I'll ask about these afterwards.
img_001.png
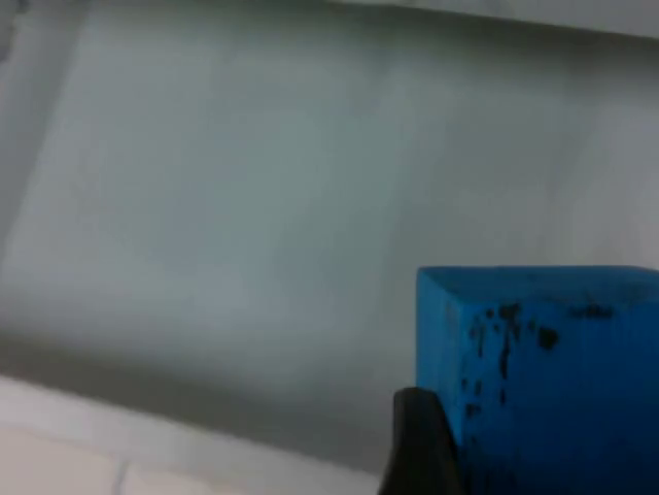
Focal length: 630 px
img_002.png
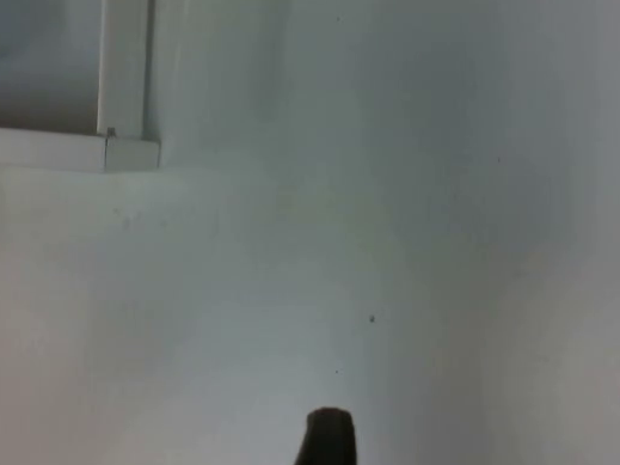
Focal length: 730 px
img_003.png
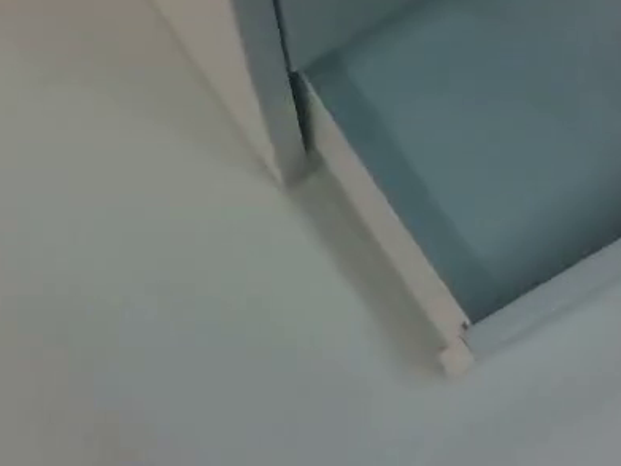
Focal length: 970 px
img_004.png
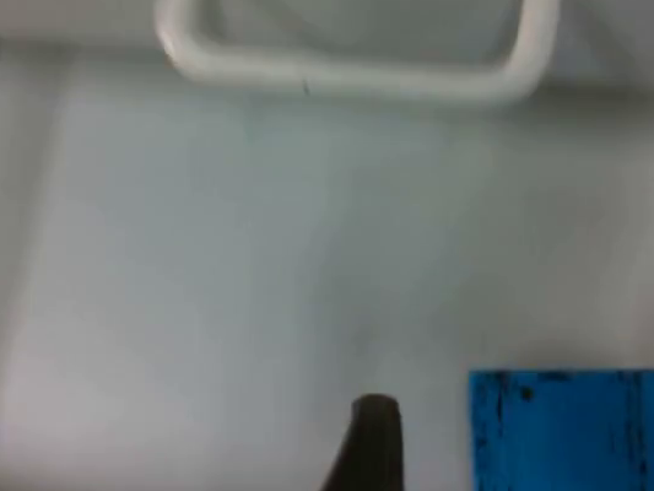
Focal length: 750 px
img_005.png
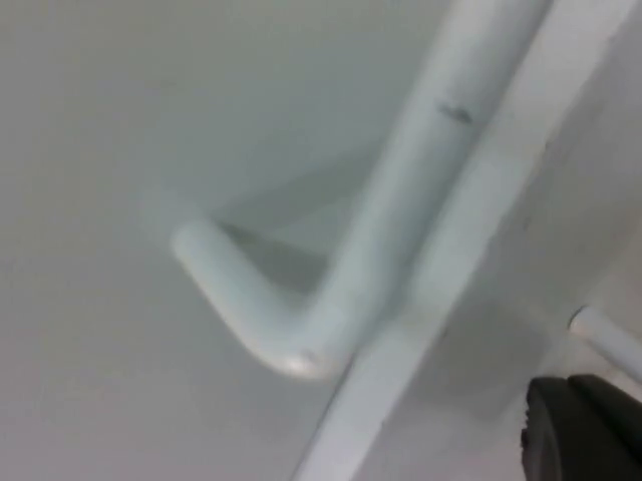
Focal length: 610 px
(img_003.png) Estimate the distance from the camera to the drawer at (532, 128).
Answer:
48.3 centimetres.
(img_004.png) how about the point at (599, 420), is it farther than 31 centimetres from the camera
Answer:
Nope.
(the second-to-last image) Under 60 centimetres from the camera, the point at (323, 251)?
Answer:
Yep.
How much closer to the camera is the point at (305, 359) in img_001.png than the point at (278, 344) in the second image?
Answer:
6.4 centimetres.
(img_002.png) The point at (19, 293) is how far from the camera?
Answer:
31.8 centimetres.
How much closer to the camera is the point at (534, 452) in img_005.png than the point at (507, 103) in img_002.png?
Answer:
20.0 centimetres.
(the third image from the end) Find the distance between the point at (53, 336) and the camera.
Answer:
47.9 centimetres.
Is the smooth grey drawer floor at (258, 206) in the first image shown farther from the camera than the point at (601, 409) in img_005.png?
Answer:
Yep.
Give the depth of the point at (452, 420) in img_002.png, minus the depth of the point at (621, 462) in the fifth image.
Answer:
22.7 centimetres.
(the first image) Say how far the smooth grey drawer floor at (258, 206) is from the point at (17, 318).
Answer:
11.1 centimetres.
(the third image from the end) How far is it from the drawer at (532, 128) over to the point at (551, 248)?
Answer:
6.1 centimetres.
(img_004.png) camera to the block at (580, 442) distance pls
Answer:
18.9 centimetres.
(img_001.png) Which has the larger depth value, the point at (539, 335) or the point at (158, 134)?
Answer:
The point at (158, 134).
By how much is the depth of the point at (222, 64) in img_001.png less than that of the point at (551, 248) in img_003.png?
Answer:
17.6 centimetres.
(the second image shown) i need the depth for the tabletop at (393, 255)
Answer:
31.4 centimetres.
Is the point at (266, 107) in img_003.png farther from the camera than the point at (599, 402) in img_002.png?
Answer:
Yep.
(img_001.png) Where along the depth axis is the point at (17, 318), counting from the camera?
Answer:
26.6 centimetres.
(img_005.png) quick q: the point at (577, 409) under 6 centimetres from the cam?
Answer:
Nope.
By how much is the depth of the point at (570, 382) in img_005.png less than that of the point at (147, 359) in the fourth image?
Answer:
14.8 centimetres.
